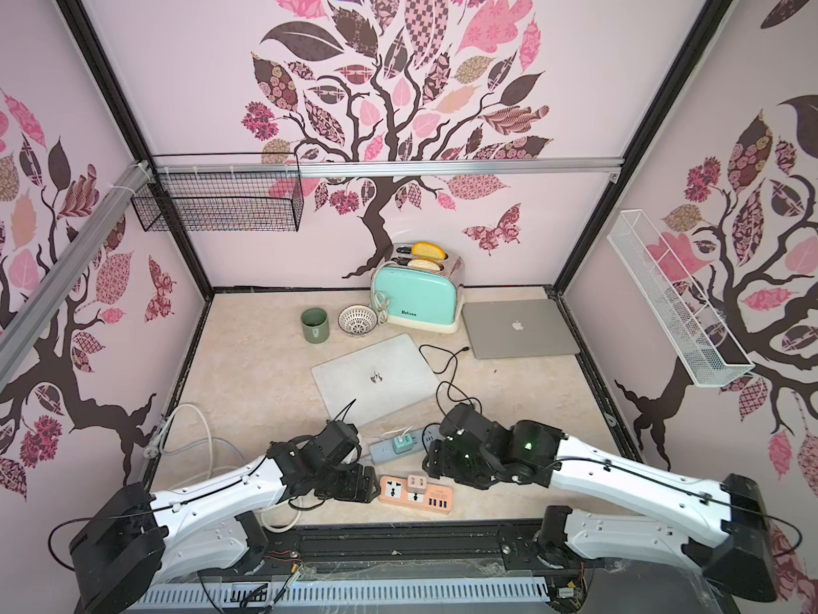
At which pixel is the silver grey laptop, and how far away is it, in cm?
(495, 329), 111.5 cm
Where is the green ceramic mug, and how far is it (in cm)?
(315, 321), 107.7 cm
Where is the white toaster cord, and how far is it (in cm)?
(381, 305), 104.5 cm
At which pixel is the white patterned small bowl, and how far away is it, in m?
(357, 320), 1.132 m
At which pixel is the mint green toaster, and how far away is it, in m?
(422, 292), 1.022 m
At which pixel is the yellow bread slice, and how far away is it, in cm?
(419, 249), 107.2 cm
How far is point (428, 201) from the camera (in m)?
1.04
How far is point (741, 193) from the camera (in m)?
0.67
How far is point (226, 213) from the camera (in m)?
0.95
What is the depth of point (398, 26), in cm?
73.4
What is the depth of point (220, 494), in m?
0.49
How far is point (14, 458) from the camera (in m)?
0.59
